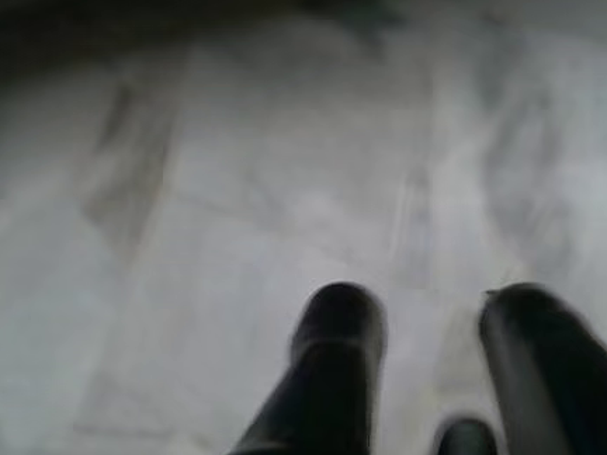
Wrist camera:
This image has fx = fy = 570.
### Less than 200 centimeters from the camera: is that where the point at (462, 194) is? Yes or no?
yes

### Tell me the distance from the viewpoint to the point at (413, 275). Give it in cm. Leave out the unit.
62.3

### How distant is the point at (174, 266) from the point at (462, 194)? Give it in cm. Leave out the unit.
37.2

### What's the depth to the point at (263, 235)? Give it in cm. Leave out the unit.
70.0

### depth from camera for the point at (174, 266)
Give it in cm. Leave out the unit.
73.9

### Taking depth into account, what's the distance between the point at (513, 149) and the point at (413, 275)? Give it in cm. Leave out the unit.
17.8

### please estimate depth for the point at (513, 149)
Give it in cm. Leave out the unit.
61.5

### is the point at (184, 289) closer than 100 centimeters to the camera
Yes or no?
yes

